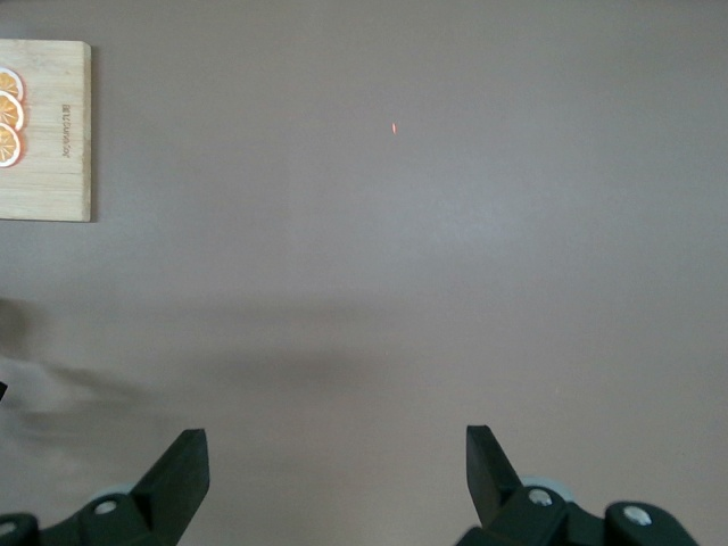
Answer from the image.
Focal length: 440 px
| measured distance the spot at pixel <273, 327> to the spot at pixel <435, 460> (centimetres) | 29 |
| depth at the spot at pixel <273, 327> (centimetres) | 60 |
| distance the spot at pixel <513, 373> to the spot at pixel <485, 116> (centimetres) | 34 |
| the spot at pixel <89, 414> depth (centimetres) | 62 |
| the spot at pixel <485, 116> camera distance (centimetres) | 57 |
